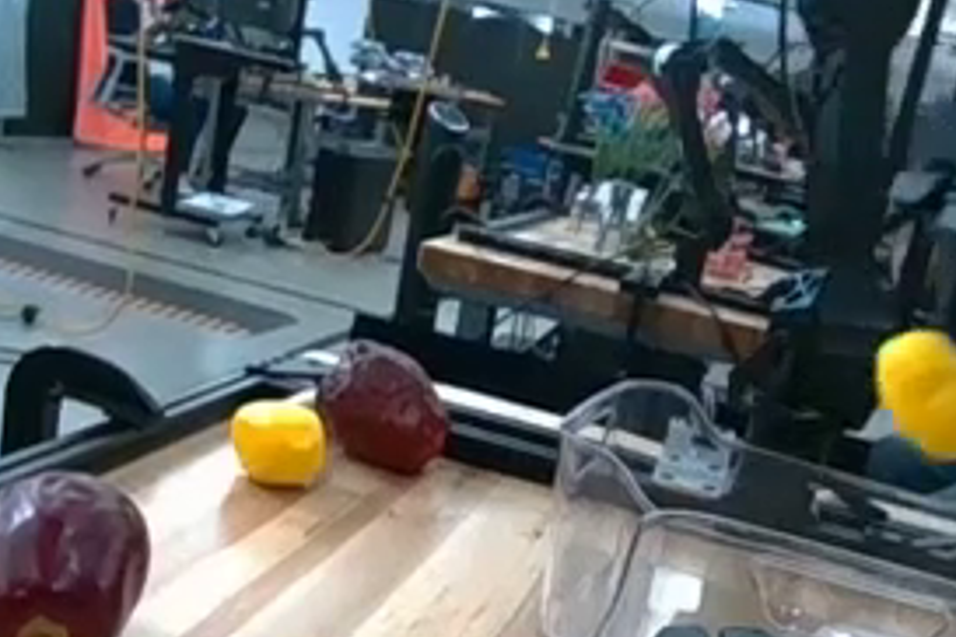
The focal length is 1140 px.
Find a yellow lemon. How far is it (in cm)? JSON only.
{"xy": [274, 425], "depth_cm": 64.9}
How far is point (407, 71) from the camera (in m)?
4.705
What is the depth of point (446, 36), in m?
4.625
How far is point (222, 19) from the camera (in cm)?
465.4
